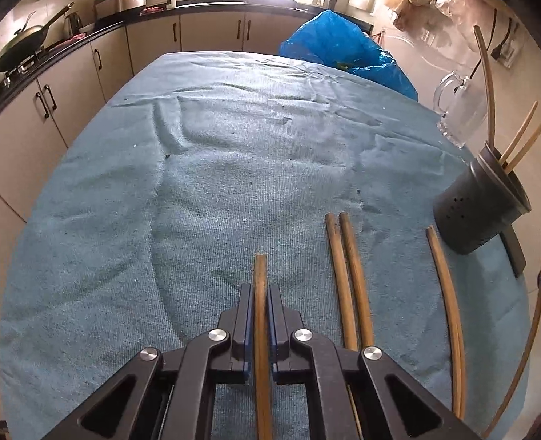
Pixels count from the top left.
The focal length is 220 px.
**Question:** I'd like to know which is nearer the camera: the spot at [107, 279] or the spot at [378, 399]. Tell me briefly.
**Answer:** The spot at [378, 399], by the look of it.

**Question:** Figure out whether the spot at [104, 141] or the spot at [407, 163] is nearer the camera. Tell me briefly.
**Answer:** The spot at [104, 141], by the look of it.

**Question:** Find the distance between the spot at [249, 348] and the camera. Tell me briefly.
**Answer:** About 73 mm.

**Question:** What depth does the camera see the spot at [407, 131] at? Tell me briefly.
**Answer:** Approximately 284 mm.

